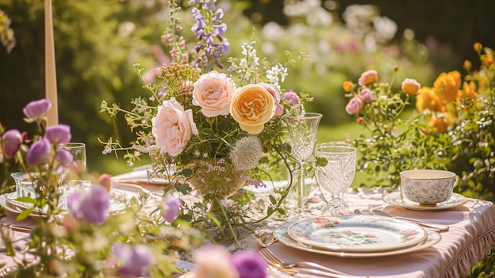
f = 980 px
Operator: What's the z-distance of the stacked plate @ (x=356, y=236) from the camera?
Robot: 1.621 m
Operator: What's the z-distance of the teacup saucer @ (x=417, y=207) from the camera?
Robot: 1.818 m
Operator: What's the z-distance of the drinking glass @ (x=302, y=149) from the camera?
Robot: 1.775 m
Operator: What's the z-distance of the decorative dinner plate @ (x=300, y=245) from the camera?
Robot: 1.564 m
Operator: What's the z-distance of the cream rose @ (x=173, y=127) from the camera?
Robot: 1.668 m
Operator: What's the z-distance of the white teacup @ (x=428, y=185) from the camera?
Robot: 1.808 m
